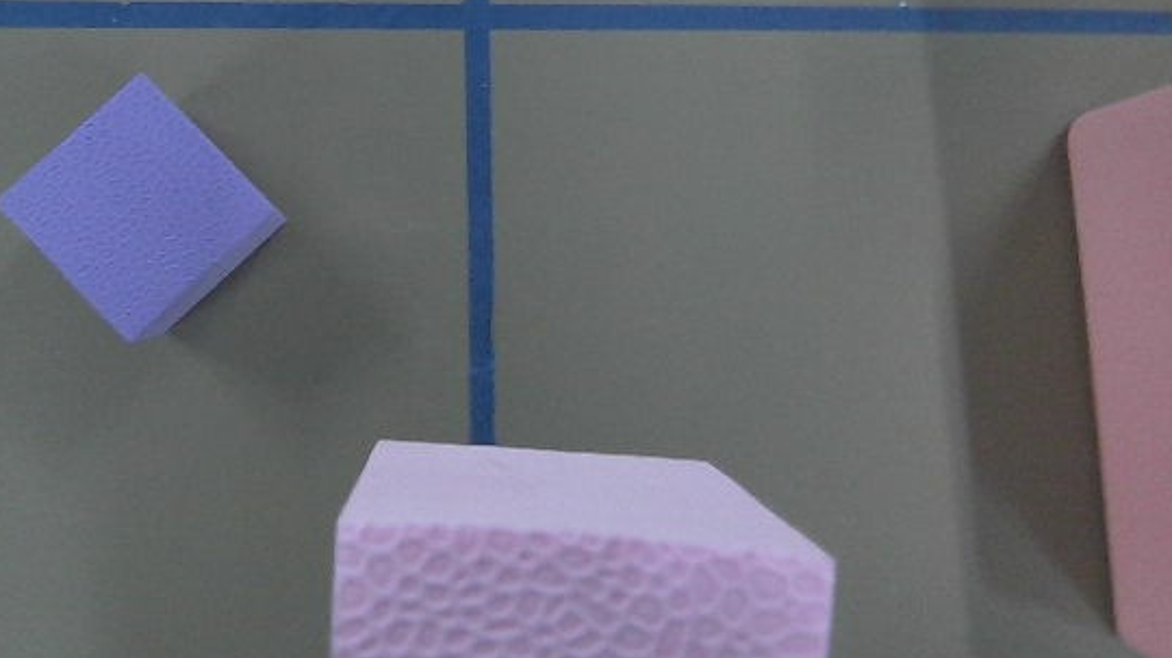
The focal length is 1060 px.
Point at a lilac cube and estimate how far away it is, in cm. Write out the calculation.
Pixel: (137, 205)
Edges: (69, 278), (211, 144)
Span in the image = √((211 − 69)² + (278 − 144)²) = 195 px
Physical span ≈ 6.0 cm
Depth = focal length × physical span / span in the image = 1060 × 6.0 / 195 = 32.6 cm
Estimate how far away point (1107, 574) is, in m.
0.44
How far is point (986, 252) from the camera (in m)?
0.44
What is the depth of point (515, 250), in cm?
41.0
